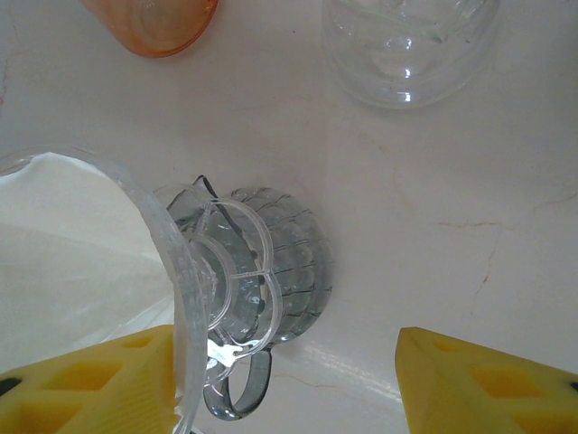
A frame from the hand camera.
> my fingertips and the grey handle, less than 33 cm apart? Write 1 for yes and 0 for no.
1
